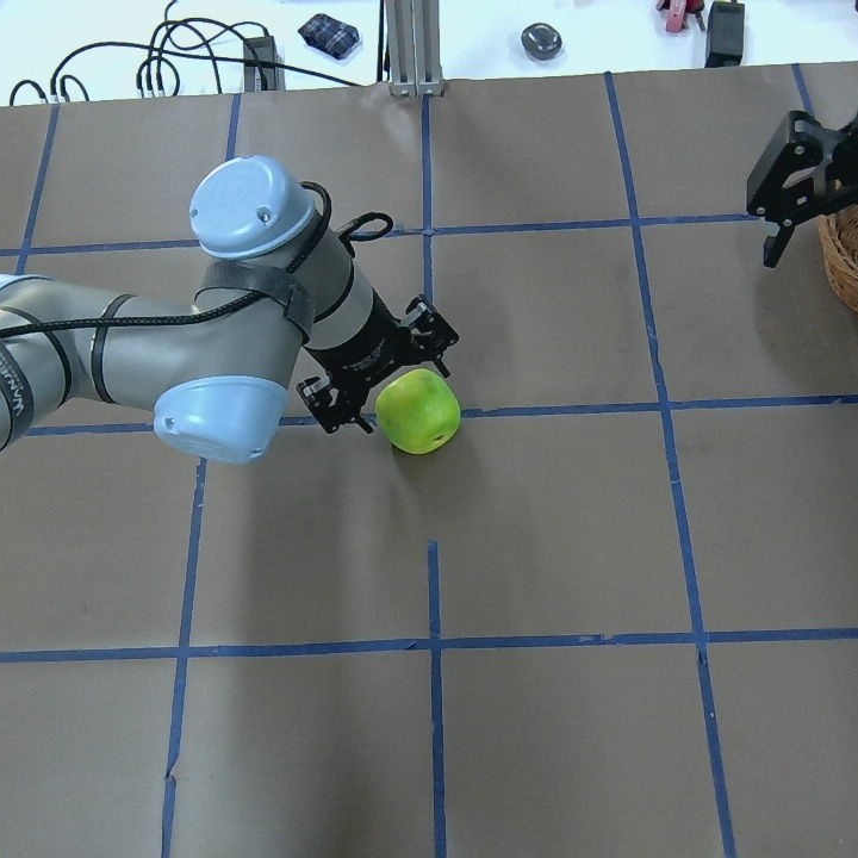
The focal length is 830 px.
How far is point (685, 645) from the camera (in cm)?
77.3
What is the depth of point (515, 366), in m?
0.903
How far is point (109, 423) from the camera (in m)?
0.904
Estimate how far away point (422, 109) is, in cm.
105.1
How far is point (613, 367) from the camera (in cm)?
89.8
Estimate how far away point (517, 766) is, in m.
0.738
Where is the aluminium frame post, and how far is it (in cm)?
(412, 28), 97.4 cm
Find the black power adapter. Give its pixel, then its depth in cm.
(726, 20), 117.4 cm
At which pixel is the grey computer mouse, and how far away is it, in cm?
(541, 41), 118.9 cm
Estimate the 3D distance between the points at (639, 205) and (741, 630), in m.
0.500
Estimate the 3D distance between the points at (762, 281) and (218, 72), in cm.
79.9
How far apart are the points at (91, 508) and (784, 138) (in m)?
0.714
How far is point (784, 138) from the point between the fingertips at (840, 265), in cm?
11.5
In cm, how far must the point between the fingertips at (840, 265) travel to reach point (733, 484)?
33.5
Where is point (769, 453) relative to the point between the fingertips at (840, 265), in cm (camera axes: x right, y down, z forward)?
8.1, 13.2, 29.9
